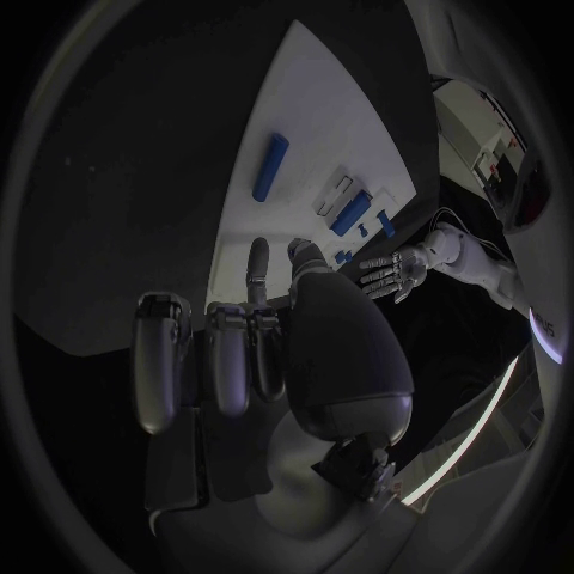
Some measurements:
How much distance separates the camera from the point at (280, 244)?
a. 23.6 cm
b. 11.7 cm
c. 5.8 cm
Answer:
a.
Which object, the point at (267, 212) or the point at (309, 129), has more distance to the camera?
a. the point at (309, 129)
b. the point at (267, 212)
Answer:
b.
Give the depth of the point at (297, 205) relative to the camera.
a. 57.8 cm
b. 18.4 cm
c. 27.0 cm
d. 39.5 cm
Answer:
b.
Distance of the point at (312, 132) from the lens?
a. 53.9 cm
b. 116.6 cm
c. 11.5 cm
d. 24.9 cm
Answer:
c.
